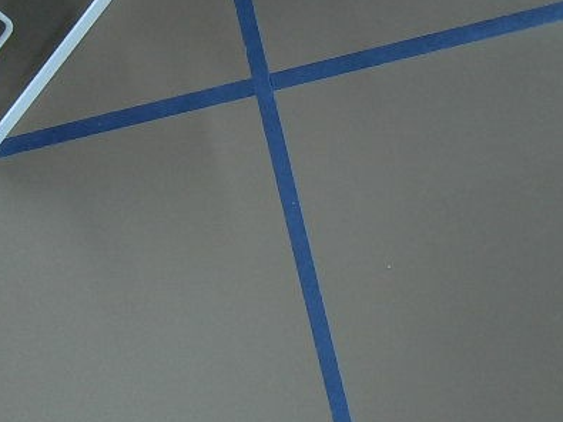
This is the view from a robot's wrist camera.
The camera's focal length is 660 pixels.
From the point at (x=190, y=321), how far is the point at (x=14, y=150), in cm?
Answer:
~14.0 centimetres.
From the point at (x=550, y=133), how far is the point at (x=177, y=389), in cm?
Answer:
~25.5 centimetres.
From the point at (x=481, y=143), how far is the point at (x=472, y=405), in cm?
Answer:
~14.7 centimetres.
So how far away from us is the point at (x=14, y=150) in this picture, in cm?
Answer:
~38.4 centimetres.
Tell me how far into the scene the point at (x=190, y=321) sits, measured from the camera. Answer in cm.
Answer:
~38.0 centimetres.
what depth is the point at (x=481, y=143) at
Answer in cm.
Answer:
~36.5 centimetres.
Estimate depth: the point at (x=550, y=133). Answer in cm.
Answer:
~36.3 centimetres.
